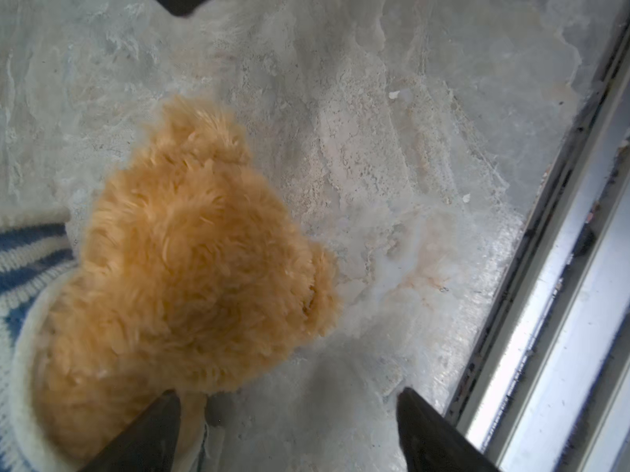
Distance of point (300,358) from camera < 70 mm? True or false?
false

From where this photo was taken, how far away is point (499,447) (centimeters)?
about 14.9 cm

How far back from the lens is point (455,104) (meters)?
about 0.189 m

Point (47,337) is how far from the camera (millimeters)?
about 89 mm

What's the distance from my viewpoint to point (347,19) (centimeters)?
about 21.5 cm

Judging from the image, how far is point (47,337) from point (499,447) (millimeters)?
about 224 mm

